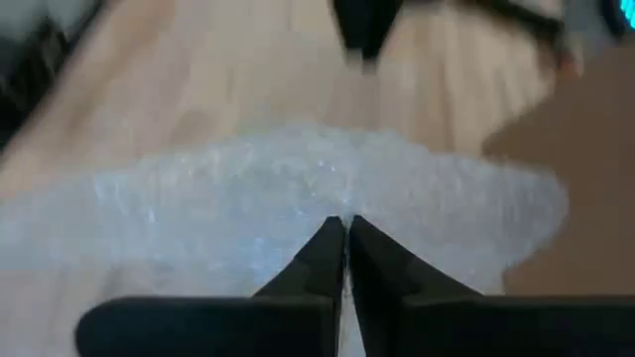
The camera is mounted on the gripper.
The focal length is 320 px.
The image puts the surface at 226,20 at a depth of 391 mm.
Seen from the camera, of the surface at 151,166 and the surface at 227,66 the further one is the surface at 227,66.
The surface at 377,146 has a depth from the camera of 372 mm.
